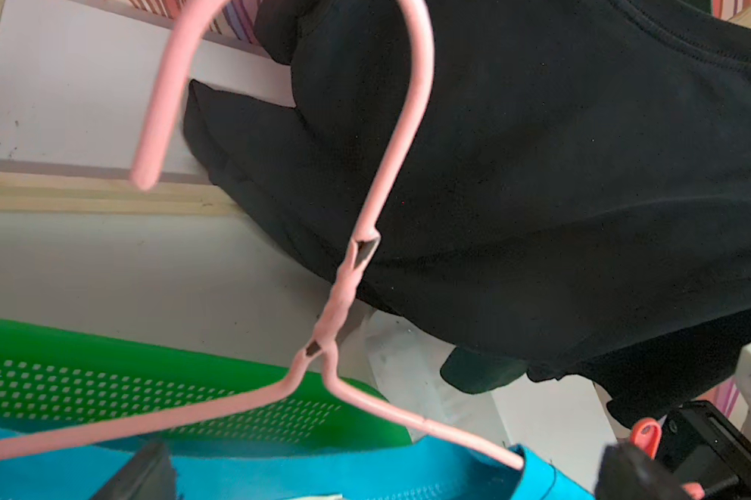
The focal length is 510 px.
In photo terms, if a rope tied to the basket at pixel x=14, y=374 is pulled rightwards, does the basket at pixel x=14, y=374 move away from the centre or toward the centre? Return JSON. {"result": "toward the centre"}
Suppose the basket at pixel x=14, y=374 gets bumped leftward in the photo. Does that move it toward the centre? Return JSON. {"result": "no"}
